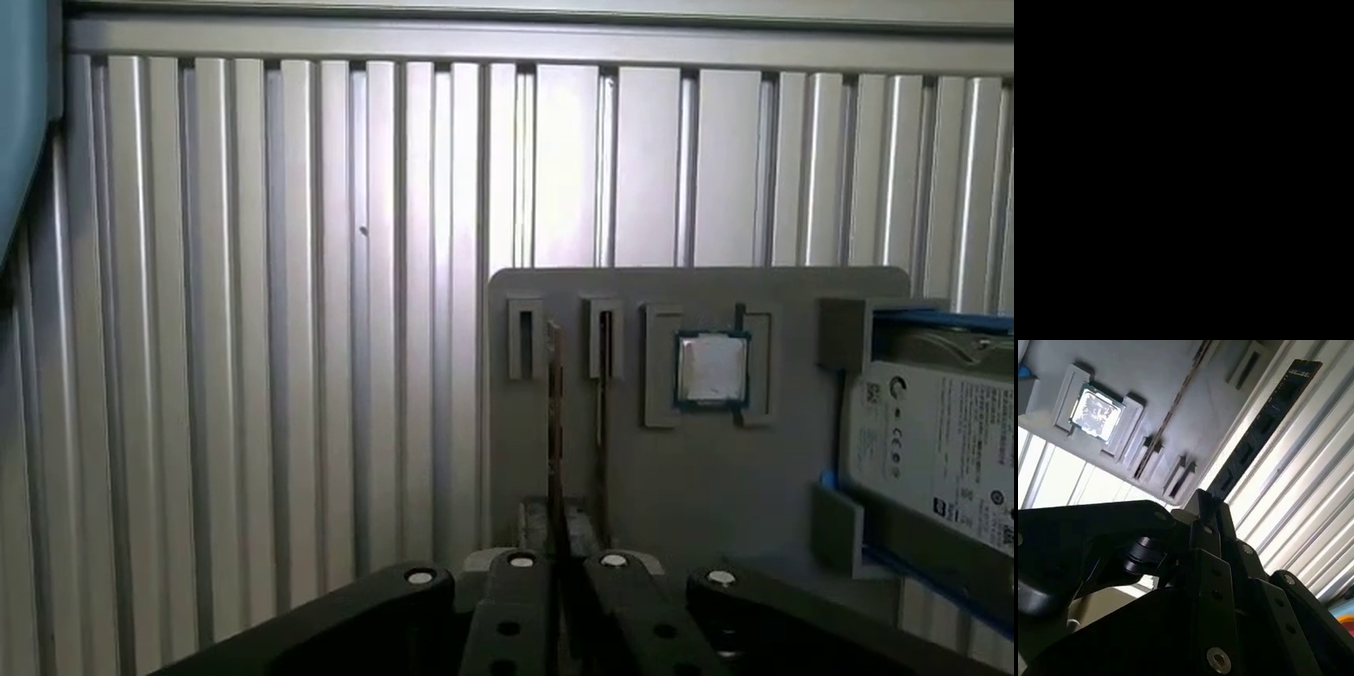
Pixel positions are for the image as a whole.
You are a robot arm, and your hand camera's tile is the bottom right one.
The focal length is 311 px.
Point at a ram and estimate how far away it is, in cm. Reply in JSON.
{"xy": [1262, 421], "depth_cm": 13.8}
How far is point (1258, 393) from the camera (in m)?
0.265
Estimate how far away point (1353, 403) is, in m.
0.269
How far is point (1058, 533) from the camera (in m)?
0.080
